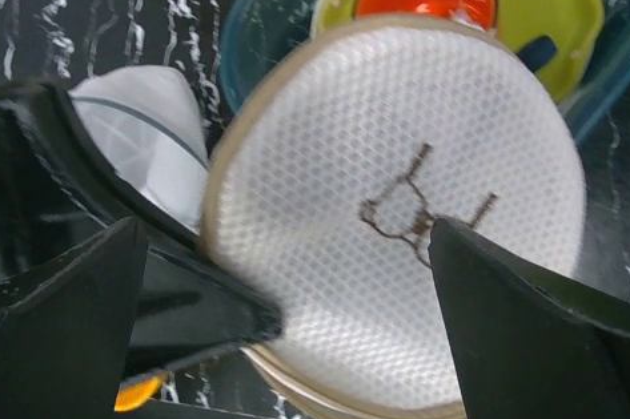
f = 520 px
<question>How far is the fingertip position from the spot near [392, 225] in m?</question>
<answer>0.061</answer>
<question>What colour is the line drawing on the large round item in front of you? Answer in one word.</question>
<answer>Brown</answer>
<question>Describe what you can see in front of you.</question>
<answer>A large, round, whitish item with a textured pattern, a tan rim and a simple line design fills much of the view, with dark gripper fingers at the lower edges. To its left are a translucent white cup-like item and a black object, and behind it is a teal container with yellow-green and orange-red items. Everything is on a dark surface with white veins.</answer>
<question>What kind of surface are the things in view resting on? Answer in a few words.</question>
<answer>A black, white-veined, marble-look surface</answer>
